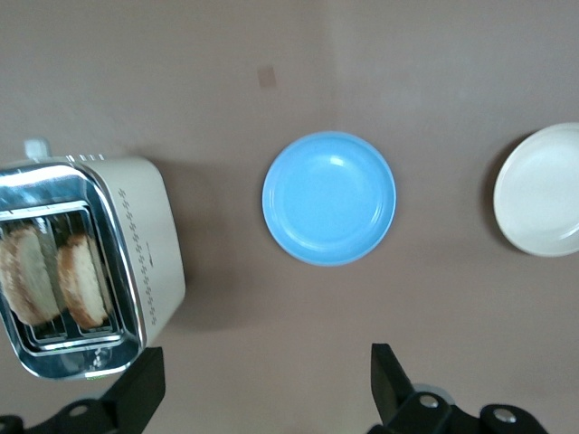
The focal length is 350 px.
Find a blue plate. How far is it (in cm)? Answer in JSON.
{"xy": [329, 198], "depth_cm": 53.9}
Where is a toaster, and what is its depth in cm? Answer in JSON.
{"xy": [149, 240], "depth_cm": 44.1}
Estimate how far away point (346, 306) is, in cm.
58.4
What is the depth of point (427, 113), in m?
0.522
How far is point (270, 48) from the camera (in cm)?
50.1
